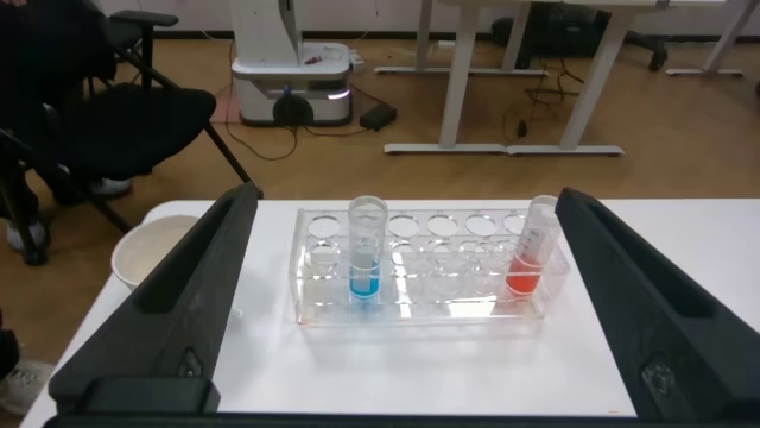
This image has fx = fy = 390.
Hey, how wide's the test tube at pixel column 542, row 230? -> Approx. 29 millimetres.
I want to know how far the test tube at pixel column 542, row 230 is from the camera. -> Approx. 304 millimetres.
